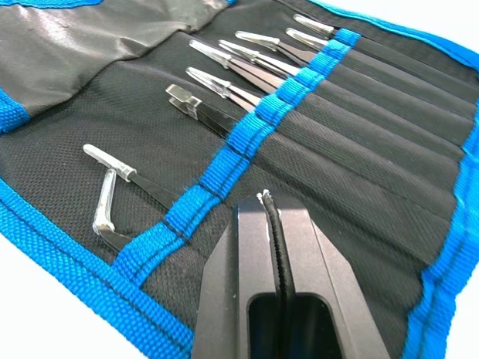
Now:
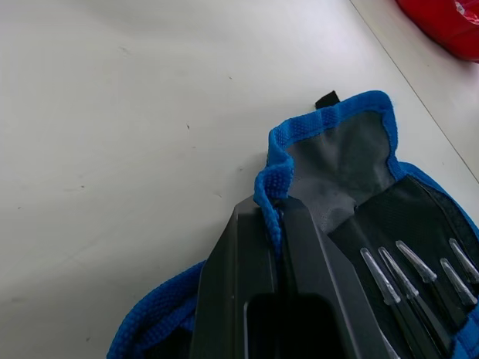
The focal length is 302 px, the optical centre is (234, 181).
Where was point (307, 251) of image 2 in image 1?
on the gripper
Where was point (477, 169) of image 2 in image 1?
out of view
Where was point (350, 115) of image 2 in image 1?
out of view
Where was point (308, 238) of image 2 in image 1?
on the gripper
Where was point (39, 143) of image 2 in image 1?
out of view
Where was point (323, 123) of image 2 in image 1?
out of view
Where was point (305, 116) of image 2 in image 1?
out of view
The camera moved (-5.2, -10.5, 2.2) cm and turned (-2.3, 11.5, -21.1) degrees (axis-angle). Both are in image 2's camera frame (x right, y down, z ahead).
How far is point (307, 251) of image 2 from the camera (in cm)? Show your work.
In image 1: it moves with the camera, so can't triangulate
Depth by eye ≈ 6.3 cm
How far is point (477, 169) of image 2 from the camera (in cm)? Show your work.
In image 1: out of view, so can't triangulate
Depth by eye ≈ 24.0 cm
